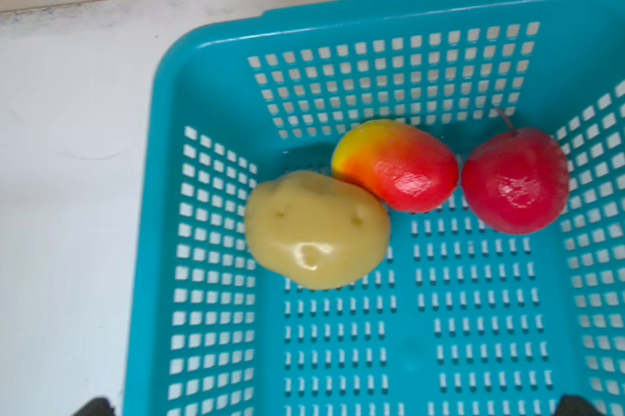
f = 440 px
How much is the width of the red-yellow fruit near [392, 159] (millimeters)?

48 mm

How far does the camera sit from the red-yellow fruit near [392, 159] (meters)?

0.275 m

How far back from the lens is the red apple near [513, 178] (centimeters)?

25.3 cm

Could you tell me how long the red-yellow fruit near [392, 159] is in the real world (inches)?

3.0 in

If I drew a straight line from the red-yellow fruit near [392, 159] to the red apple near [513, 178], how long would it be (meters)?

0.071 m

